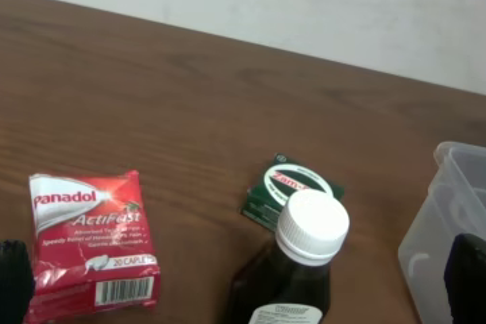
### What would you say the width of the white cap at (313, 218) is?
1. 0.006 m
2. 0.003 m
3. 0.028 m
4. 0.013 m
3

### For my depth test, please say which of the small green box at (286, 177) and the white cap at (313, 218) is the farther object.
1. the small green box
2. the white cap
1

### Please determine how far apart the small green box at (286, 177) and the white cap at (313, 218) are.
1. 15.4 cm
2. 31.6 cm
1

